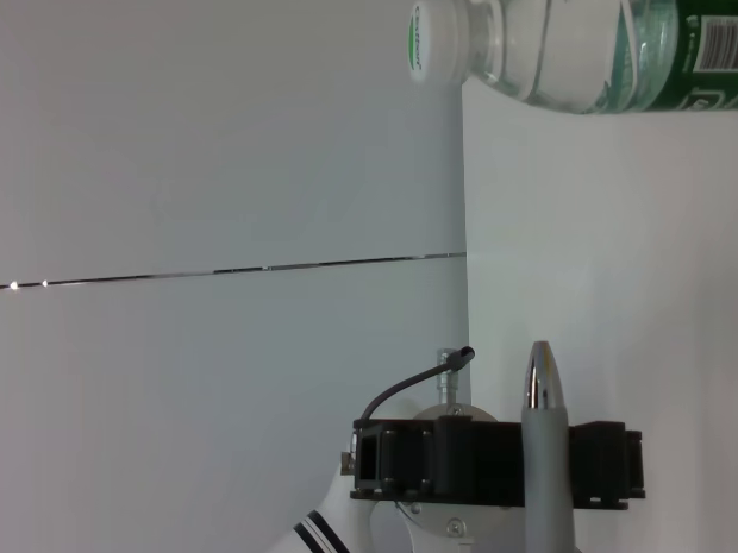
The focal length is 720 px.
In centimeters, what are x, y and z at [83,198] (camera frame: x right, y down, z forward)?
(-28.1, -7.7, 71.9)

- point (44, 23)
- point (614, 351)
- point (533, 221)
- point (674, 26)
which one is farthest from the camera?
point (44, 23)

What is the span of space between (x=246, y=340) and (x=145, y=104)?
10.23 inches

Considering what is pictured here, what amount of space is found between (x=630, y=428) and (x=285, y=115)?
46.1 centimetres

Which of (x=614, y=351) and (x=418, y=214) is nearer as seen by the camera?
(x=614, y=351)

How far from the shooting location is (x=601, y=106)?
30.0cm

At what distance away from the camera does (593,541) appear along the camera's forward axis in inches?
21.36

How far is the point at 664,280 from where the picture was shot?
1.417 ft

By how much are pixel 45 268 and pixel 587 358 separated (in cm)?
51.9

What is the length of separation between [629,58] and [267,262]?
0.529m

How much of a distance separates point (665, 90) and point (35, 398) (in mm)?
658

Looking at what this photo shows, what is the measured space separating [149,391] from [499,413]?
14.10 inches

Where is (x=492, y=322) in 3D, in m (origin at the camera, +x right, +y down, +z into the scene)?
(0.123, 0.047, 0.720)

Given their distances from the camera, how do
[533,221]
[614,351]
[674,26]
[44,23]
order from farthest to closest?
[44,23], [533,221], [614,351], [674,26]

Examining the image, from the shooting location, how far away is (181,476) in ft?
2.507

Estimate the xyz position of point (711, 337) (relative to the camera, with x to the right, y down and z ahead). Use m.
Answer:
(0.186, 0.033, 0.394)

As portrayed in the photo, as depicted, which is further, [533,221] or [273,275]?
[273,275]

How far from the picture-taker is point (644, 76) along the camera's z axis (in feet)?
0.939

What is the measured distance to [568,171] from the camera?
54.2 cm

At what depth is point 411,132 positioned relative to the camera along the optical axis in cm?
77.9

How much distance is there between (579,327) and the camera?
541mm

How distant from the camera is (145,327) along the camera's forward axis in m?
0.743

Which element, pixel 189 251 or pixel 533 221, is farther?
pixel 189 251
